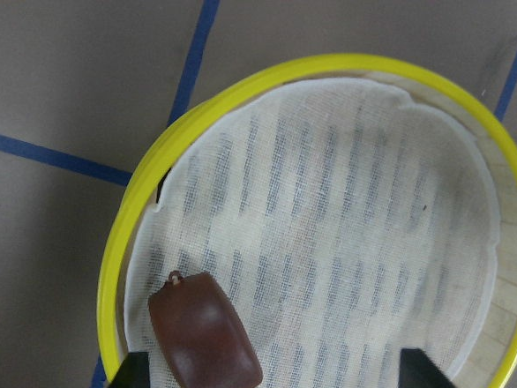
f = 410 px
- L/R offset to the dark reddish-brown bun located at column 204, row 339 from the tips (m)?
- About 0.028m to the left.
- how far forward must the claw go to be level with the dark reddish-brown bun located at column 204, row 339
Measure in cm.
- 2.0cm along the approach axis.
